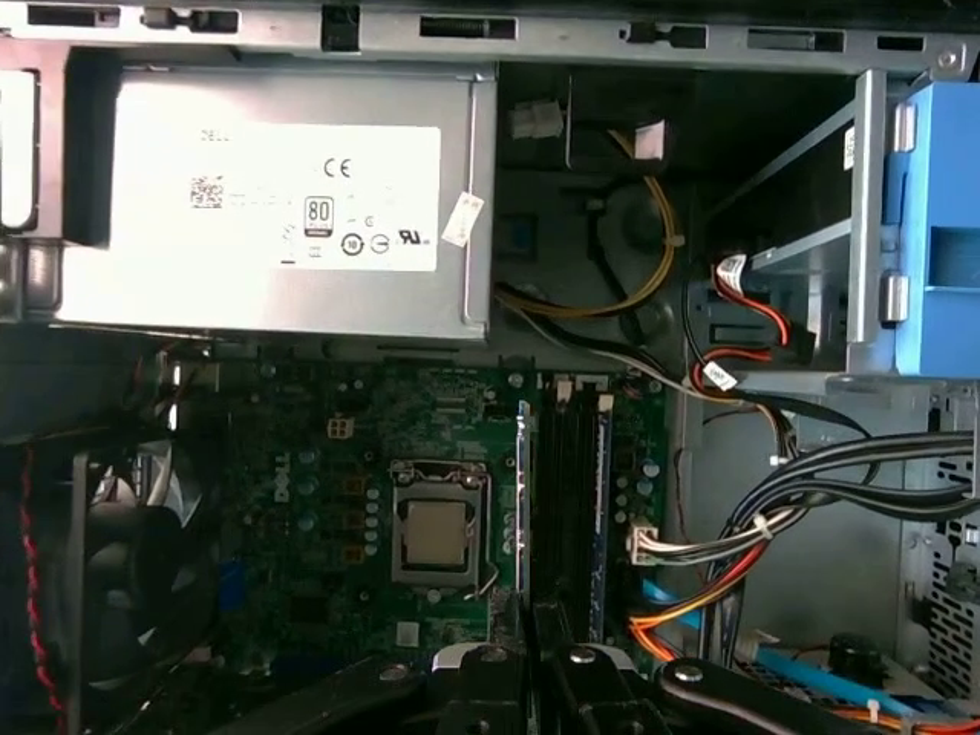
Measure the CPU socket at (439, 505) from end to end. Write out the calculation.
Actual size ≈ 6.6 cm
Opposite edges: (439, 461), (439, 587)
Apparent size = 587 - 461 = 126 px
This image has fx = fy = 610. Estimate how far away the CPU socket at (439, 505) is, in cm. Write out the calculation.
Distance = focal length · actual size / apparent size = 610 · 6.6 / 126 = 32.0 cm
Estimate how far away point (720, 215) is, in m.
0.30
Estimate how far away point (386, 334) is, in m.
0.18
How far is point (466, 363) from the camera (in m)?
0.33
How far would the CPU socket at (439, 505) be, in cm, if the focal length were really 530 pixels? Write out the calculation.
Distance = focal length · actual size / apparent size = 530 · 6.6 / 126 = 27.8 cm
